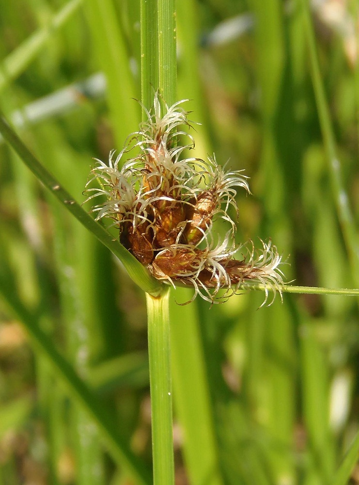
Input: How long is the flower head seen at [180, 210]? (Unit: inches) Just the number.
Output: 1.1
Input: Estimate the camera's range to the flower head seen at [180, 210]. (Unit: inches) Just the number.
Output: 4.1
